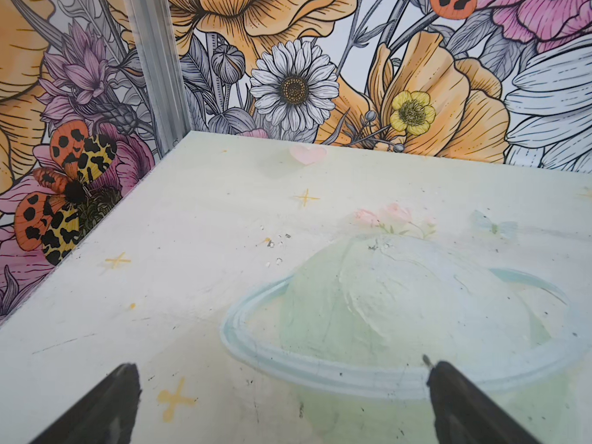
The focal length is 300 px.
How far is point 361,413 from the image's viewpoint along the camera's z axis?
0.615 ft

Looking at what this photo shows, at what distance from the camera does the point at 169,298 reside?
241 mm

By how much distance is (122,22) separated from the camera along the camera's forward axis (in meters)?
0.36

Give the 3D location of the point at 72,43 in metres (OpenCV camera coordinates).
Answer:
(-0.233, -0.174, 0.296)

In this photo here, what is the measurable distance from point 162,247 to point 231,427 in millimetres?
163

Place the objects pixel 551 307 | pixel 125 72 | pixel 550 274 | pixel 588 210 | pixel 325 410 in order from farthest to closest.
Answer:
1. pixel 125 72
2. pixel 588 210
3. pixel 550 274
4. pixel 551 307
5. pixel 325 410

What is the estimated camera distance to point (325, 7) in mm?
360

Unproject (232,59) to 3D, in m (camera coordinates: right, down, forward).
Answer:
(-0.092, -0.218, 0.416)

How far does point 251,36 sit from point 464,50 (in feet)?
0.88

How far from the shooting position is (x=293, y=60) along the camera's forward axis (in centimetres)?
40.3

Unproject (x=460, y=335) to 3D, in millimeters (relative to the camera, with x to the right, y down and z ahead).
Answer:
(120, 77, 226)

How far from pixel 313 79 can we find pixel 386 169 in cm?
15.6

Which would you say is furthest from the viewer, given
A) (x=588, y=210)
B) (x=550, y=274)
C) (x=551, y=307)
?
(x=588, y=210)

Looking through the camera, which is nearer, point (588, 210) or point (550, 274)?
point (550, 274)

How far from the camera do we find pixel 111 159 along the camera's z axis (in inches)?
14.70

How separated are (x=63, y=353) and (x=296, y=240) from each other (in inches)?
7.72

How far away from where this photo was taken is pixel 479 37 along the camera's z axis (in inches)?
13.81

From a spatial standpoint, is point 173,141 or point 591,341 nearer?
point 591,341

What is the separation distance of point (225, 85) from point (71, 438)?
1.467 ft

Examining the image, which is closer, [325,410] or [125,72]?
[325,410]

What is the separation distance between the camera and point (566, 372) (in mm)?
209

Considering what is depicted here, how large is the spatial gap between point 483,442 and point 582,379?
0.20 m

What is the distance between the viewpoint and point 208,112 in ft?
1.55
